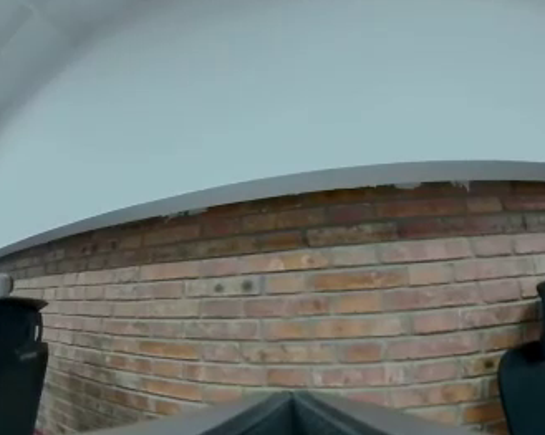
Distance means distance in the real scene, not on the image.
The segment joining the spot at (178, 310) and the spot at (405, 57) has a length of thirty-nine inches.
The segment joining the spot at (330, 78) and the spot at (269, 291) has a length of twenty-four inches.
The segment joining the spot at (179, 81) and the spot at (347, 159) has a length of twenty-six inches.
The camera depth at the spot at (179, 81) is thirty-three inches.
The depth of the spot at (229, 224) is twenty-nine inches.
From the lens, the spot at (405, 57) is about twenty-five inches away.
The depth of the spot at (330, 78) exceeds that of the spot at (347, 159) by four inches.
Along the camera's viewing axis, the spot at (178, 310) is twenty-seven inches out.
